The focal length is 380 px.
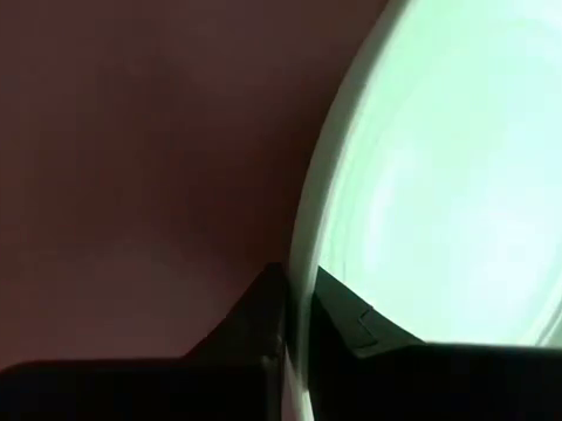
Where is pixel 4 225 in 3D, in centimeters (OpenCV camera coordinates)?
(-13.8, 0.7, 17.7)

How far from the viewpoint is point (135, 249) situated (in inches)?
7.74

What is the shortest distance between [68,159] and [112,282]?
0.068 meters

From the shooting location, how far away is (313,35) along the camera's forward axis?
8.20 inches

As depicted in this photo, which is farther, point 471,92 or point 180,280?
point 180,280

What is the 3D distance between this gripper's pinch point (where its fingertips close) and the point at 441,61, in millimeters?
90

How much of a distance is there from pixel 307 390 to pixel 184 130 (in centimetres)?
14.9

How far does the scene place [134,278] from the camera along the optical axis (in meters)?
0.198

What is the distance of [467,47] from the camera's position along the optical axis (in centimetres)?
13.4

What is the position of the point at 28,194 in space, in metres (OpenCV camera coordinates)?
(-0.126, -0.008, 0.179)

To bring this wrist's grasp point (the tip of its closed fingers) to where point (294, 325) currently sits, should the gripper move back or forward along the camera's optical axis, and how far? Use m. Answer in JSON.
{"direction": "back", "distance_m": 0.022}

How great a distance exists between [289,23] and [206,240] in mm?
126

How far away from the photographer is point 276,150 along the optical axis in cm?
21.0

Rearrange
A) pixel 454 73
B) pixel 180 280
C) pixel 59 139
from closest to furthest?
pixel 454 73
pixel 59 139
pixel 180 280

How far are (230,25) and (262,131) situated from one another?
0.058 m

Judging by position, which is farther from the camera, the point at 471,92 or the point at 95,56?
the point at 95,56

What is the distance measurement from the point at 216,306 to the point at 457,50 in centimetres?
16.6

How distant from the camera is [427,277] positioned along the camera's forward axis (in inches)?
6.21

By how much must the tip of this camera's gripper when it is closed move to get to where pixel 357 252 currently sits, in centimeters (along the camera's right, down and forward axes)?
(2.5, -0.4, 2.9)

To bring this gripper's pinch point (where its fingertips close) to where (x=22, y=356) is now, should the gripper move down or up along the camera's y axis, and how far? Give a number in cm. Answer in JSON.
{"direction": "down", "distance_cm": 5.8}

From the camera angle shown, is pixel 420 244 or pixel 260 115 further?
pixel 260 115

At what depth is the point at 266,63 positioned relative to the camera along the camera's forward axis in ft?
0.669

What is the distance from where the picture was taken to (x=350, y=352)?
59 millimetres

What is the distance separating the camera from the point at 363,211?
137mm

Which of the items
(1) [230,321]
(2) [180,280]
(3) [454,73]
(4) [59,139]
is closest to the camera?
(1) [230,321]

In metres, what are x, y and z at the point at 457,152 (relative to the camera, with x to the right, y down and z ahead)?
(0.067, -0.022, 0.149)

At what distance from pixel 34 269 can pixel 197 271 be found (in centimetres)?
8.3
